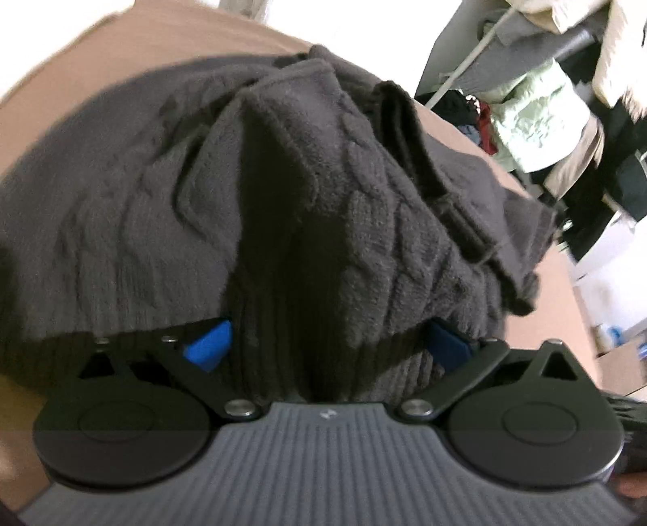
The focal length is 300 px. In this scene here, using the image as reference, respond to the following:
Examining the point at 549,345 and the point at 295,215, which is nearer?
the point at 549,345

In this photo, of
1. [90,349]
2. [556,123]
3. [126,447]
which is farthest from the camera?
[556,123]

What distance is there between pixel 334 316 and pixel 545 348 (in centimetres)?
8.2

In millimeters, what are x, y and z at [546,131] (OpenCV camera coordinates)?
(793, -480, 818)

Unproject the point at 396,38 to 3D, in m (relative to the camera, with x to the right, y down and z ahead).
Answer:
(0.158, -0.530, 0.559)

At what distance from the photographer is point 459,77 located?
2.479 ft

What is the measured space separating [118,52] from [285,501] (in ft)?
1.27

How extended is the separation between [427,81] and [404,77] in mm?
236

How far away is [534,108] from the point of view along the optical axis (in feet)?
2.57

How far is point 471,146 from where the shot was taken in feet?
1.96

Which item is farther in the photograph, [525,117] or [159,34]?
[525,117]

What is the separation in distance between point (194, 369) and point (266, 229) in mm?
73

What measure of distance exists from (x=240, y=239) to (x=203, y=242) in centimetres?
1.7

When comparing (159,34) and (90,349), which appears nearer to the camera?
(90,349)

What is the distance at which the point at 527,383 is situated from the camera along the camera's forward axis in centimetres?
6.2

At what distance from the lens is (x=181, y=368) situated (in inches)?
2.96

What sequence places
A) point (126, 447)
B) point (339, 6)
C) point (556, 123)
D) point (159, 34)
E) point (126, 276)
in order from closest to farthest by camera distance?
point (126, 447) → point (126, 276) → point (159, 34) → point (339, 6) → point (556, 123)

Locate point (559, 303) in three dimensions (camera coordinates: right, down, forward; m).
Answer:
(0.433, 0.076, 0.445)

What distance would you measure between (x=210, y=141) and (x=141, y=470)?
5.31 inches

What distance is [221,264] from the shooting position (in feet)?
0.43

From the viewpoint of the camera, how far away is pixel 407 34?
1.818 feet

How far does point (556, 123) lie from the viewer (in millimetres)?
776

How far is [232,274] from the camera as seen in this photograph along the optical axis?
133 mm
